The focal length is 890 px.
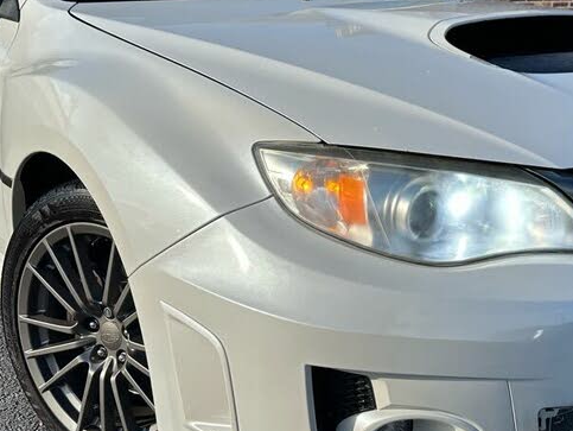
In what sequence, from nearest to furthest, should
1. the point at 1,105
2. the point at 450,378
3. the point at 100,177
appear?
the point at 450,378 < the point at 100,177 < the point at 1,105

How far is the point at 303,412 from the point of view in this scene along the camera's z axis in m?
1.54

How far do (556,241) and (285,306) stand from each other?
1.62ft

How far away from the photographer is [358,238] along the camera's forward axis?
1.55 metres

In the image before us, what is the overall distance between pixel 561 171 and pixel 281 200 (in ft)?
1.65

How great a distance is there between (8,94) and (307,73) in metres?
0.93

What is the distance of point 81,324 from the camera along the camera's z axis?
7.04 feet

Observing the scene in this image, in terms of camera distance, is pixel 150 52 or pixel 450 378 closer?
pixel 450 378

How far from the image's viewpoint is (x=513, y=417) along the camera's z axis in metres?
1.50

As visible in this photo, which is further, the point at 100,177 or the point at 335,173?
the point at 100,177

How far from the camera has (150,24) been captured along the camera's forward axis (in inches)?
83.8

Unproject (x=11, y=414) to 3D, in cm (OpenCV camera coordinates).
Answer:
(-79, 57, 260)

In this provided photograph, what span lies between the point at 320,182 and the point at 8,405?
59.7 inches

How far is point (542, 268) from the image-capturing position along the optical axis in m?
1.51

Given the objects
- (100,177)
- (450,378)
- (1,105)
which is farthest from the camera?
(1,105)

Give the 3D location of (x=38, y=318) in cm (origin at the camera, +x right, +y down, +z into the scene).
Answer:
(-61, 26, 224)

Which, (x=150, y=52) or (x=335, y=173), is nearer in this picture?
(x=335, y=173)

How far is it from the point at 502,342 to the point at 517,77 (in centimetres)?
62

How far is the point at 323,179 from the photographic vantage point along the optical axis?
1.58 meters

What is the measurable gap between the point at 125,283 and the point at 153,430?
333mm

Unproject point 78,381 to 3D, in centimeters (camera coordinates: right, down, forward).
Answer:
(-51, 41, 223)

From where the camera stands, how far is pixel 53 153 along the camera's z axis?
2.06 metres

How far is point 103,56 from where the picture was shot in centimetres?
203
